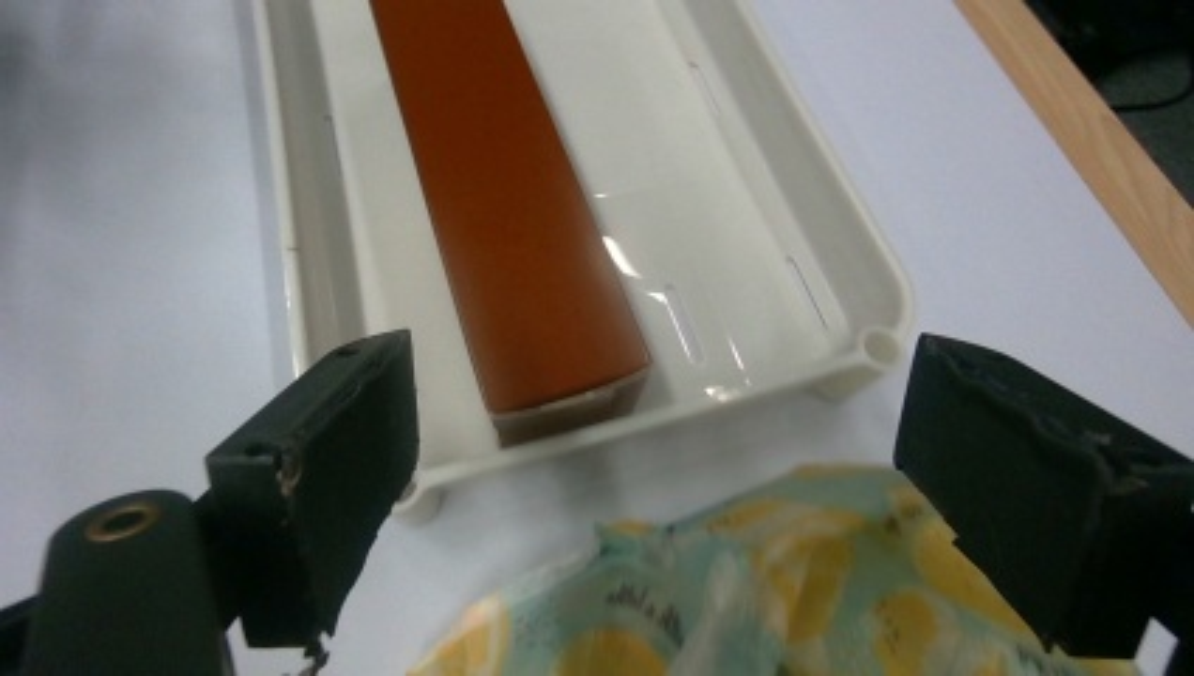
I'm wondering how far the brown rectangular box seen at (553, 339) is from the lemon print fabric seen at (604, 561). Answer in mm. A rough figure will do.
62
